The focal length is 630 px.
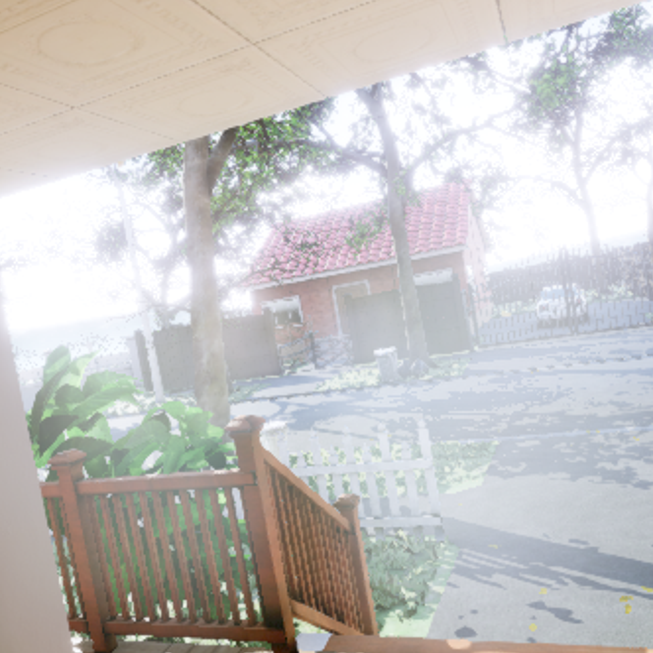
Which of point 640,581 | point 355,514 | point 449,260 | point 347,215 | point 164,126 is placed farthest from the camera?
point 347,215

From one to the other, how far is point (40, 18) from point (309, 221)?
31.0 metres

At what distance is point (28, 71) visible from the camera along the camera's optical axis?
2632 mm

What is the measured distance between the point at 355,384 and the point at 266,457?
16119 mm

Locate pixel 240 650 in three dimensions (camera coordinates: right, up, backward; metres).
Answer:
(-0.43, -1.63, -3.08)

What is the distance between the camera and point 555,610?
4.48 metres

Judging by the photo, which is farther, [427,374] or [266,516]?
[427,374]

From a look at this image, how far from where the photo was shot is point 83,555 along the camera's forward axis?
3205 mm

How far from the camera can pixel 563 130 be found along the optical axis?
34.6 m

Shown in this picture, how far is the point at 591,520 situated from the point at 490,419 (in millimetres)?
5458

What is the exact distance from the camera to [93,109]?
319 centimetres

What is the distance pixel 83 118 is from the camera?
3303mm

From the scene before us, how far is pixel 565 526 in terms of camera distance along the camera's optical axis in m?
6.11

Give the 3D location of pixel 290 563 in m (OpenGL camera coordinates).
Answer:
(-0.19, -1.19, -3.10)

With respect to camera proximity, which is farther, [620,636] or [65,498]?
[620,636]

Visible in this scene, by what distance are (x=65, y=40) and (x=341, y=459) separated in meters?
8.61

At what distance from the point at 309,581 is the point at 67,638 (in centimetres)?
257

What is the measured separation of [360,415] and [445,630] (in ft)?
31.4

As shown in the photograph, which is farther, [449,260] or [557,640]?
[449,260]

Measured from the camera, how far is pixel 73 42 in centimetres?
246

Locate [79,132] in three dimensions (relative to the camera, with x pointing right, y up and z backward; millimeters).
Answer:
(-1387, 1074, -3504)

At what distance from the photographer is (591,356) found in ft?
55.0

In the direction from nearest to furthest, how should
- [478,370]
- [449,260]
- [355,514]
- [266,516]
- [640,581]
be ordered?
[266,516]
[355,514]
[640,581]
[478,370]
[449,260]
